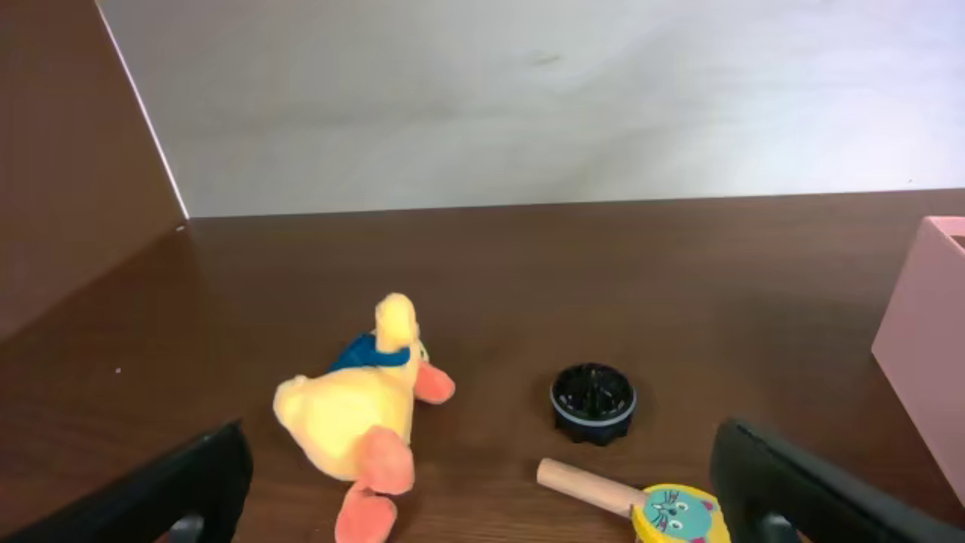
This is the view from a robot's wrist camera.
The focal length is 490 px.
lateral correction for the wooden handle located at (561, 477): right
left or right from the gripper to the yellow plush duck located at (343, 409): left
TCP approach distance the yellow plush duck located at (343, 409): 136 millimetres
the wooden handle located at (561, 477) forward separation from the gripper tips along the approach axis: 121 millimetres
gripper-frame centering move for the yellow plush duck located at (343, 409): left 77 millimetres, down 112 millimetres
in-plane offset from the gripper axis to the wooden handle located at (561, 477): right 43 millimetres, down 147 millimetres
